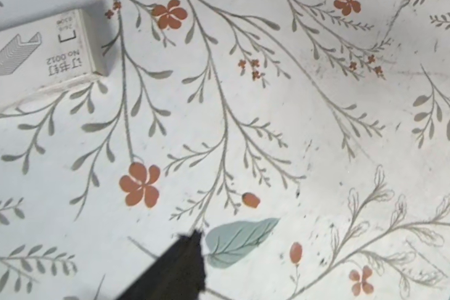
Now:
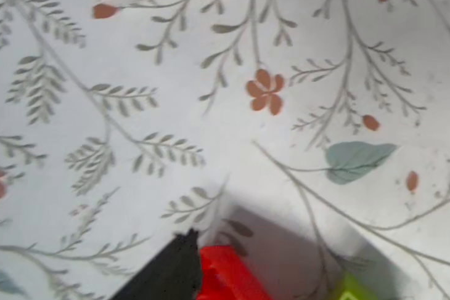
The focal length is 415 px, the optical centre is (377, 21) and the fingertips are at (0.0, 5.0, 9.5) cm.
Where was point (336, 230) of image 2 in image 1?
out of view
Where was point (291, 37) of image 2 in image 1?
[165, 125]
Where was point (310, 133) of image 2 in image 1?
[188, 220]
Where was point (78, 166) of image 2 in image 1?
out of view
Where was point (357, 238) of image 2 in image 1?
out of view
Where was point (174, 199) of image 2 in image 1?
out of view
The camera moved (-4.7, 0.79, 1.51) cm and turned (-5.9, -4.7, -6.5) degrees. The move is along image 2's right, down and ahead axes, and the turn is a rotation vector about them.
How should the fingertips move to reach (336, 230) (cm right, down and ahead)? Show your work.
Match in image 1: out of view, so can't triangulate
Depth by eye ≈ 18.2 cm
Right of the camera ≈ -1.8 cm
Down from the camera ≈ 8.6 cm
From the fingertips = (right, down, depth) - fingertips = (-1.8, 8.6, 18.2) - (0.0, 5.0, 9.5) = (-1.8, 3.6, 8.7) cm
Between the fingers? no
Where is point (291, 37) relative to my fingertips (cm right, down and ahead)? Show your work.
Match in image 1: (165, 125)
Lens distortion: small
With the camera's turn undone = (165, 125) rotated by (5.9, 4.7, 6.5) degrees = (202, 56)
Shift in x = 202 - 291 = -89 px
Pixels from centre = 202 - 377 = -175 px
Depth = (focal length * move right - pixels from centre * move ahead) / shift = (415 * (-4.7) - (-175) * 1.51) / (-89) = (-1950.5 - (-264.25)) / (-89) = -1686.25 / (-89) = 18.9 cm
Right of the camera = (x - centre x) * depth / focal length = (291 - 377) * 18.9 / 415 = -3.9 cm
Down from the camera = (y - centre y) * depth / focal length = (37 - 21) * 18.9 / 415 = 0.7 cm
From the fingertips = (right, down, depth) - fingertips = (-3.9, 0.7, 18.9) - (0.0, 5.0, 9.5) = (-3.9, -4.3, 9.4) cm
Between the fingers? no
